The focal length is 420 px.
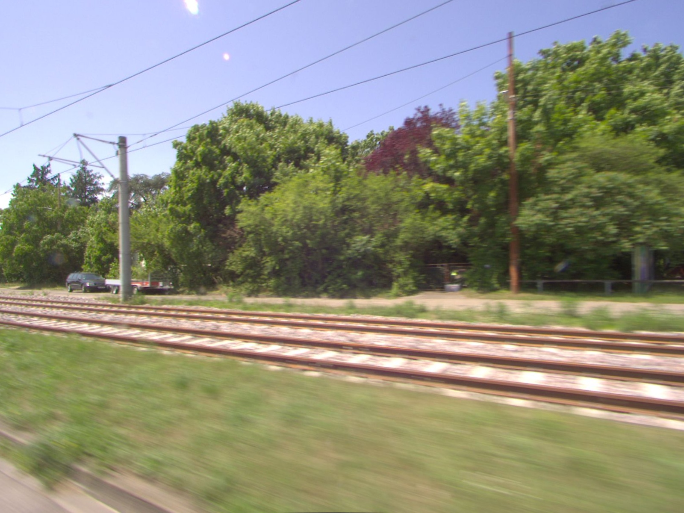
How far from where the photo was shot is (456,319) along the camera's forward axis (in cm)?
1067

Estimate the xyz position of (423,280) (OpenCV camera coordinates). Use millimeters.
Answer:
(4278, 1206, 22128)

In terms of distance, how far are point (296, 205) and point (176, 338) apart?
10800 millimetres

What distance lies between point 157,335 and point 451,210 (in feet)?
55.1

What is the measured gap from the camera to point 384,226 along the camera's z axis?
2138cm

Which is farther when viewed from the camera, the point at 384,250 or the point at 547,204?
the point at 384,250

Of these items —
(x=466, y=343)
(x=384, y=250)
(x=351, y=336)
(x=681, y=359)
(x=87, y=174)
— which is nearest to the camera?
(x=681, y=359)

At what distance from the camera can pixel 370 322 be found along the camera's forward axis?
10.9m

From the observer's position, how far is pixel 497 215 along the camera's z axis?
18.6 meters

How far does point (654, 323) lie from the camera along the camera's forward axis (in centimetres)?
856

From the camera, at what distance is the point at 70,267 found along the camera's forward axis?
43.1 meters

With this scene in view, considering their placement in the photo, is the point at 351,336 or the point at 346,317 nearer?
the point at 351,336

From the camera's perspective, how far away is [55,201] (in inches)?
1791

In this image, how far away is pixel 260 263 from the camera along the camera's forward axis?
2342 cm

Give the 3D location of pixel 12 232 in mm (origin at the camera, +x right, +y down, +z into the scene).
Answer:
(-33383, -2313, 41730)

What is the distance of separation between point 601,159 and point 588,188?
376 centimetres

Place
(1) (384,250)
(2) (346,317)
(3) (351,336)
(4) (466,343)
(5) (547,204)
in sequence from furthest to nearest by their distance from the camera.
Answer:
1. (1) (384,250)
2. (5) (547,204)
3. (2) (346,317)
4. (3) (351,336)
5. (4) (466,343)

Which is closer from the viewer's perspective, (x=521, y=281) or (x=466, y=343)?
(x=466, y=343)

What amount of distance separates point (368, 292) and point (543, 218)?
7822 mm

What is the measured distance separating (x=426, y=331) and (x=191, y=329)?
543 centimetres

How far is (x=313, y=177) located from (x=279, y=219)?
315 centimetres

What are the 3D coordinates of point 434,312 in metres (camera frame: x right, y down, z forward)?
(2.49, 1.46, 11.40)

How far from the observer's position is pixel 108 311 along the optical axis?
14.8 meters
